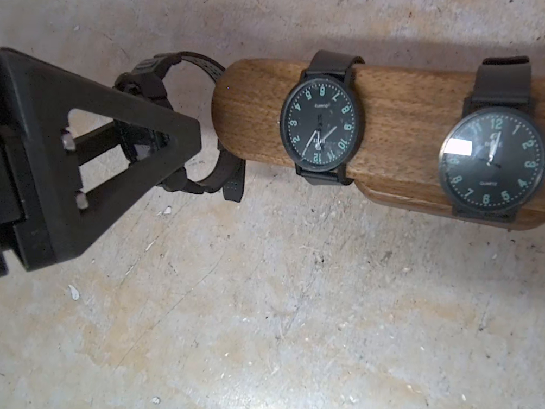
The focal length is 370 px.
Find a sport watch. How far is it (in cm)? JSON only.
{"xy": [495, 156], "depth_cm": 14.0}
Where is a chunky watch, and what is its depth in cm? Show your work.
Position in the image: (322, 115)
Edge pixels: (282, 110), (363, 125)
Span in the image = √((363 - 282)² + (125 - 110)²) = 82 px
Physical span ≈ 4.0 cm
Distance from the camera = focal length × physical span / span in the image = 370 × 4.0 / 82 = 18.0 cm
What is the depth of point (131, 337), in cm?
30.4
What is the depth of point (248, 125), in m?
0.190
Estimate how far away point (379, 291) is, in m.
0.243
